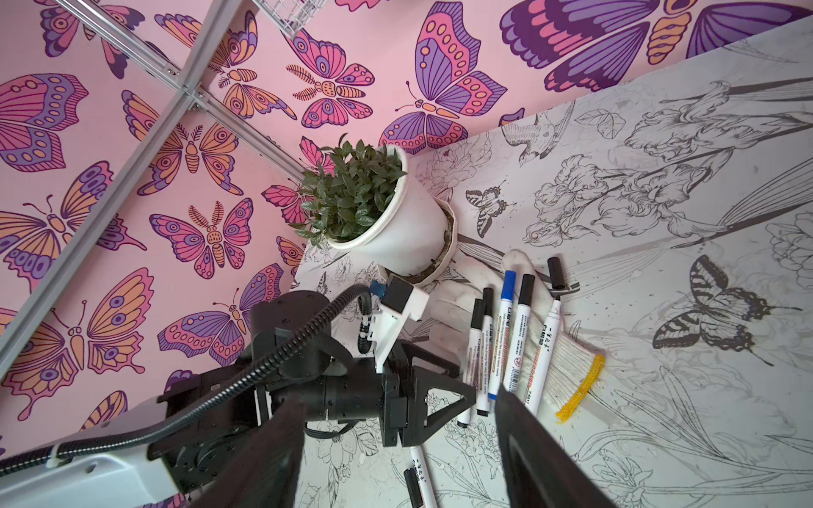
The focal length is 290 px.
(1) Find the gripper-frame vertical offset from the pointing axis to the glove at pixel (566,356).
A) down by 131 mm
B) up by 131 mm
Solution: A)
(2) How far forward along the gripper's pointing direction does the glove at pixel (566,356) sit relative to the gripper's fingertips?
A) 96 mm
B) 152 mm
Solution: B)
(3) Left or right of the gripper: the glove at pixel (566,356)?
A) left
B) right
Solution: B)
